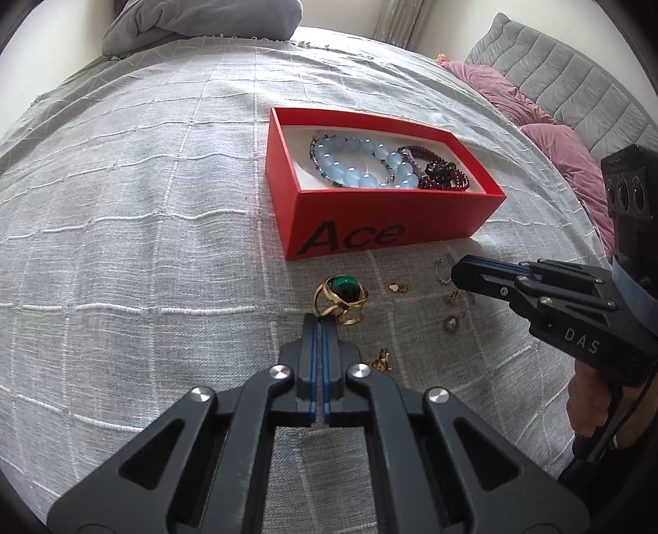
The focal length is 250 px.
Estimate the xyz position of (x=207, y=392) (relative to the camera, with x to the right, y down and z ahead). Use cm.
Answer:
(-3.4, 4.1, 6.5)

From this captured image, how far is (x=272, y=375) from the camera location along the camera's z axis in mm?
76

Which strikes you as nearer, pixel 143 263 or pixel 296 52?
pixel 143 263

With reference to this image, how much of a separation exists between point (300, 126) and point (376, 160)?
6.0 centimetres

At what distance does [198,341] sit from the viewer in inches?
4.64

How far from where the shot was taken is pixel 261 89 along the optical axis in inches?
11.18

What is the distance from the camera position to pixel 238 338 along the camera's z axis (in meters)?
0.124

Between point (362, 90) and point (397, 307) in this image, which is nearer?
point (397, 307)

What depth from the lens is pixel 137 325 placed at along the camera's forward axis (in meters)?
0.113

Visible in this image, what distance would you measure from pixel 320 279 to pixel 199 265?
7.4cm

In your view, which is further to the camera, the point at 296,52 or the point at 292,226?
the point at 296,52

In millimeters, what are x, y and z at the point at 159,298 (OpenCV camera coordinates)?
(-91, 22, 124)

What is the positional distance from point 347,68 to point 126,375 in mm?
613

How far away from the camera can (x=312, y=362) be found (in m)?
0.084

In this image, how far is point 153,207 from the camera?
0.501 ft

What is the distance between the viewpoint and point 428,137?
0.203 metres

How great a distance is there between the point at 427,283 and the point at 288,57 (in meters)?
0.512
